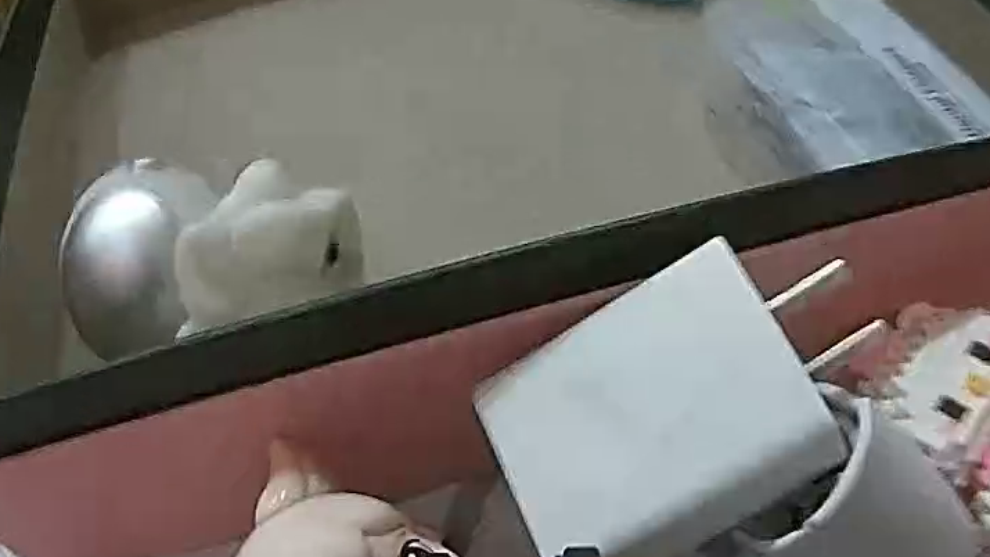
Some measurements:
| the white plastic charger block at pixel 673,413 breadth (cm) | 5.1 |
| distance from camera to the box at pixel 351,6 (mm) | 290 |
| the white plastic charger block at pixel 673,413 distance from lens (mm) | 130 |
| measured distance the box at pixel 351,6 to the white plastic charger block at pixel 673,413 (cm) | 22.5 |
